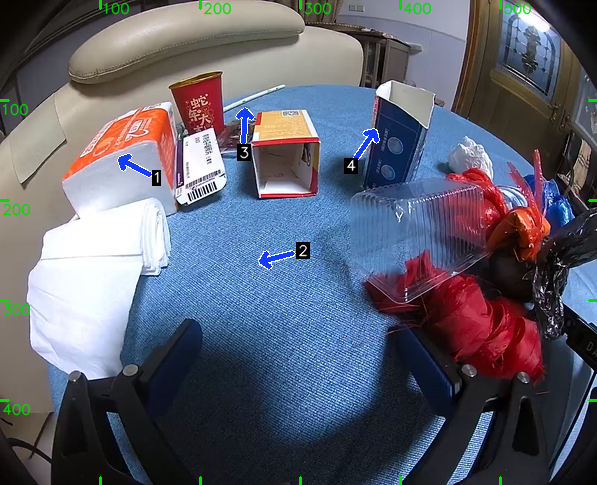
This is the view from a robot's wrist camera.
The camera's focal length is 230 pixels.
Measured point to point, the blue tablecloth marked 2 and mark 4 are twelve centimetres apart.
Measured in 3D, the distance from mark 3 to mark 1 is twenty-eight centimetres.
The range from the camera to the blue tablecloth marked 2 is fourteen centimetres.
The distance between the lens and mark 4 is fourteen centimetres.
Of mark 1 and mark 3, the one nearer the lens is mark 1.
